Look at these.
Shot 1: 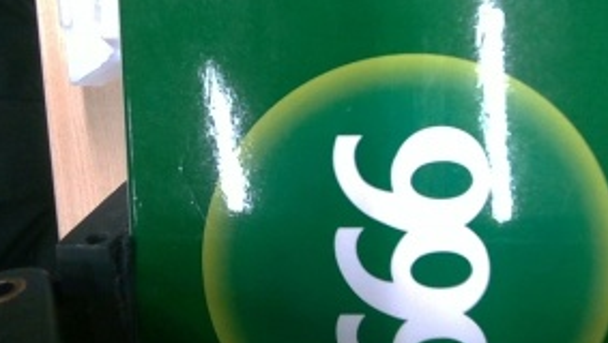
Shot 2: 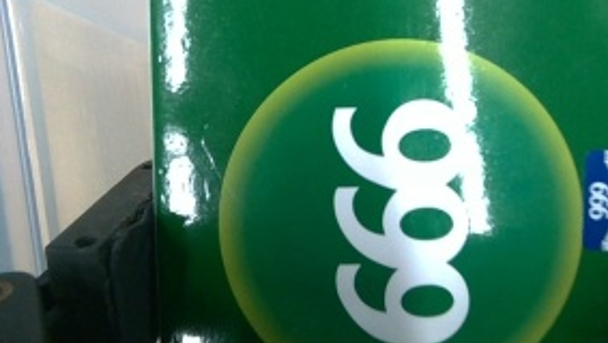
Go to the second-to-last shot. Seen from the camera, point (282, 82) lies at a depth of 2.4 inches.
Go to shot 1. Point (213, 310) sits 2.7 inches from the camera.
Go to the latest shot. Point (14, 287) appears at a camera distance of 2.7 inches.
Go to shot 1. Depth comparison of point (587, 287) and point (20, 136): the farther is point (20, 136).
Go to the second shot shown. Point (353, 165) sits 2.6 inches from the camera.
